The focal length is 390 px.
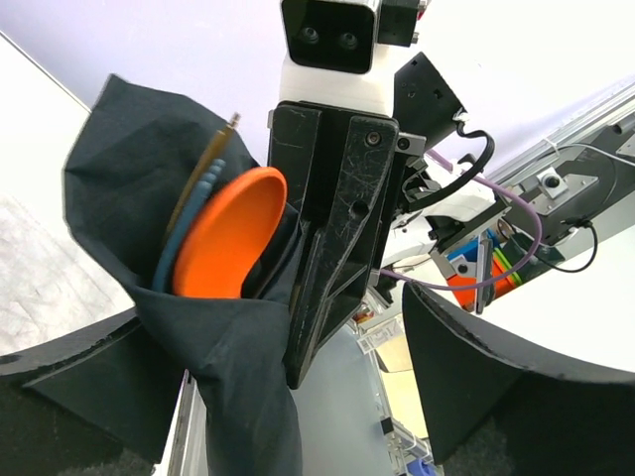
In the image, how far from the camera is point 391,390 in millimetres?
1042

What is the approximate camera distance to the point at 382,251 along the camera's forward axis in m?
0.221

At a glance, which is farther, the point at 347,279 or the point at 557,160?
the point at 557,160

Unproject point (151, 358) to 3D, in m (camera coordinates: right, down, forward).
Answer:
(-0.044, 0.031, 0.104)

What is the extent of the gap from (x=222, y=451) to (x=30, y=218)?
0.399 meters

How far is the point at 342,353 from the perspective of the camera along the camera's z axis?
0.901m

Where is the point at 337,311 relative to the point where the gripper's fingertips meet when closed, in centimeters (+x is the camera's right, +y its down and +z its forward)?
(1.7, 1.9, 5.3)

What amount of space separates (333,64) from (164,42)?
0.544m

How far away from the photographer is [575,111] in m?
0.752

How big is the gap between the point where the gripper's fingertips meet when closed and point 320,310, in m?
0.022

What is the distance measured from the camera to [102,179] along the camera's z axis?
0.076 m

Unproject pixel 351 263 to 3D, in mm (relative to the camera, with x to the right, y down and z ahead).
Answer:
(19, 11, 205)

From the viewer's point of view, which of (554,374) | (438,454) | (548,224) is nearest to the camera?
(554,374)

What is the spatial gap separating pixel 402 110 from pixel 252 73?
480 mm

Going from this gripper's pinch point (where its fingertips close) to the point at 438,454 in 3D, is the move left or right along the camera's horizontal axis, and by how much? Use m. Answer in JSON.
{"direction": "right", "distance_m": 0.039}

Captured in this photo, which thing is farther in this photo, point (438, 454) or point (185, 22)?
point (185, 22)

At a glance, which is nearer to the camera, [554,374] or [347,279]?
[554,374]

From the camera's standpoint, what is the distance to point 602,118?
2.409 ft

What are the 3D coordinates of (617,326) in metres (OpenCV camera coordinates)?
(1.631, 0.455, 2.081)

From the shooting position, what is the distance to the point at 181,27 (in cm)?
60.5

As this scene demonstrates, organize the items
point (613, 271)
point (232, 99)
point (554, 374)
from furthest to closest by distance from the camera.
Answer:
point (613, 271)
point (232, 99)
point (554, 374)

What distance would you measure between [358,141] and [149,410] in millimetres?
133

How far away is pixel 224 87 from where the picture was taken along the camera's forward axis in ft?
2.182

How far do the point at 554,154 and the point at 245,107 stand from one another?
599 mm

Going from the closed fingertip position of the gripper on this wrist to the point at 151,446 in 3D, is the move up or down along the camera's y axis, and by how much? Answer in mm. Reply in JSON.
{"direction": "down", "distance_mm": 38}

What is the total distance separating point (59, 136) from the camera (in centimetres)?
51.4

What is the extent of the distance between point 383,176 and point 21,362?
14.5 centimetres
